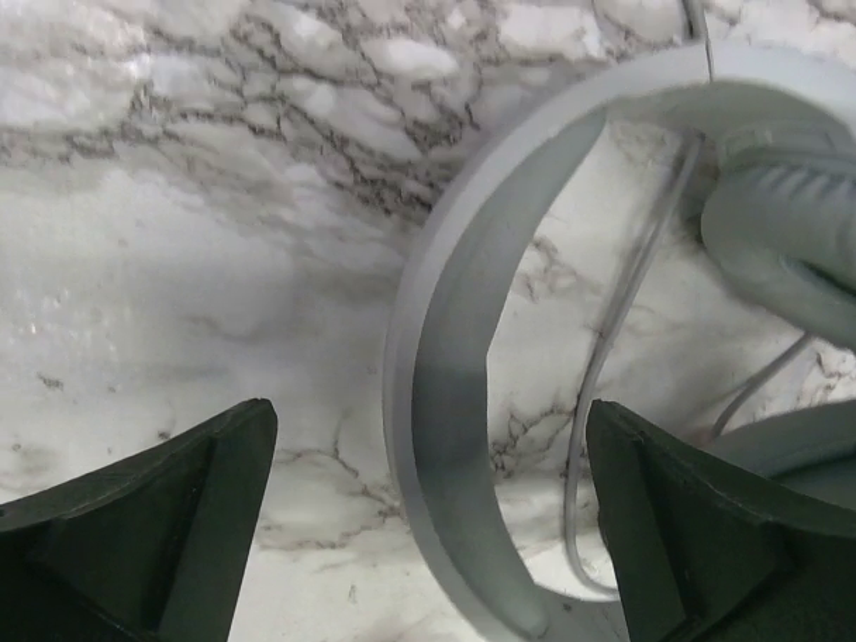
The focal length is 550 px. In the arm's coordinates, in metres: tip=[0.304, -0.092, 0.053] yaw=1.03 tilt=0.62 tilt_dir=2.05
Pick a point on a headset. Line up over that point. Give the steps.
Headset: at (803, 210)
Spot straight below the gripper: (392, 361)
Gap right in the picture ≈ 0.094 m
Gap up in the picture ≈ 0.053 m
Picture right, in the arm's axes = (cos(yaw), sin(yaw)) = (cos(1.03), sin(1.03)) = (0.515, 0.857)
Picture up, in the arm's axes = (-sin(yaw), cos(yaw)) = (-0.857, 0.515)
Move = gap right * picture right + gap up * picture up = 0.094 * (0.515, 0.857) + 0.053 * (-0.857, 0.515) = (0.003, 0.108) m
Goal = tip + move = (0.304, -0.092) + (0.003, 0.108) = (0.307, 0.016) m
Length of the move = sqrt(0.003^2 + 0.108^2) = 0.108 m
Already lined up (within 0.02 m)? 0.108 >= 0.02, so no
